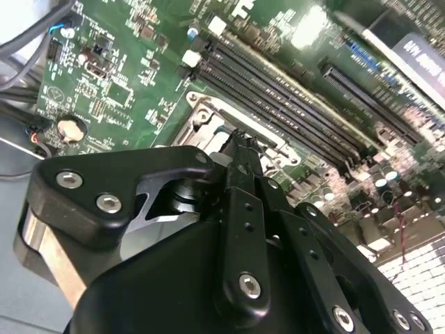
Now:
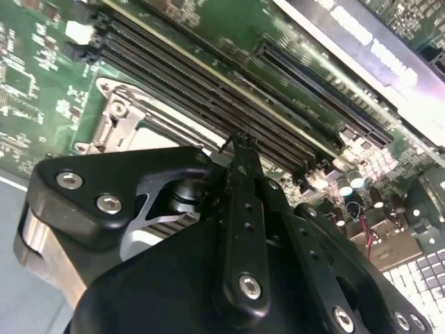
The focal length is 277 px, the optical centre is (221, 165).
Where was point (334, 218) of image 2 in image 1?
[369, 207]
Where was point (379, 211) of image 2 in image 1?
[408, 199]
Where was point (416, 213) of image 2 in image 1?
[437, 201]
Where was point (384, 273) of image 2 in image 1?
[411, 253]
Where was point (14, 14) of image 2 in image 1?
[131, 43]
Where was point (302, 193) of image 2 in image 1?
[347, 184]
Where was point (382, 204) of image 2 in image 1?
[410, 193]
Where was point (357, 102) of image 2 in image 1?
[394, 110]
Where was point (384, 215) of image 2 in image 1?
[412, 202]
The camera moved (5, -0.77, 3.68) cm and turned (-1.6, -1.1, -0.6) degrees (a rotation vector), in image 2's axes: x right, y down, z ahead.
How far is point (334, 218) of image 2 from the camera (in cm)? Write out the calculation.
In image 1: (369, 207)
Lens distortion: small
With the camera's turn undone = (369, 207) rotated by (1.6, 1.1, 0.6) degrees = (375, 201)
Disparity in x = 375 - 334 = 41 px
Pixels from centre = 375 - 221 = 154 px
Depth = (focal length * move right - pixels from centre * move ahead) / disparity = (277 * 5 - 154 * 3.68) / 41 = (1385 - 566.72) / 41 = 818.28 / 41 = 20.0 cm
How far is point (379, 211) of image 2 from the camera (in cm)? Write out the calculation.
In image 1: (408, 199)
Lens distortion: small
With the camera's turn undone = (408, 199) rotated by (1.6, 1.1, 0.6) degrees = (415, 194)
Disparity in x = 415 - 379 = 36 px
Pixels from centre = 415 - 221 = 194 px
Depth = (focal length * move right - pixels from centre * move ahead) / disparity = (277 * 5 - 194 * 3.68) / 36 = (1385 - 713.92) / 36 = 671.08 / 36 = 18.6 cm
